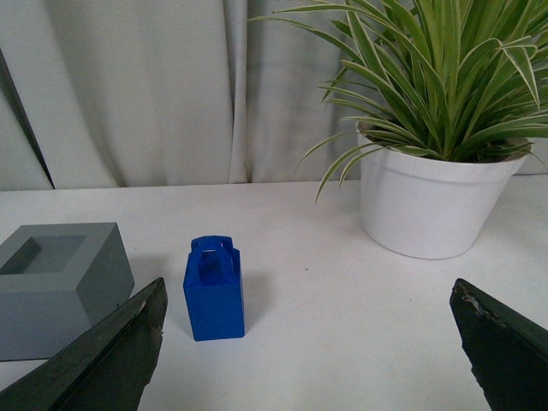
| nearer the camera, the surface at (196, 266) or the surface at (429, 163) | The surface at (196, 266) |
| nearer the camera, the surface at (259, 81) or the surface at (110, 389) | The surface at (110, 389) |
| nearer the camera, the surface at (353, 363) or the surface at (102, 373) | The surface at (102, 373) |
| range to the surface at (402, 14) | 311 mm |
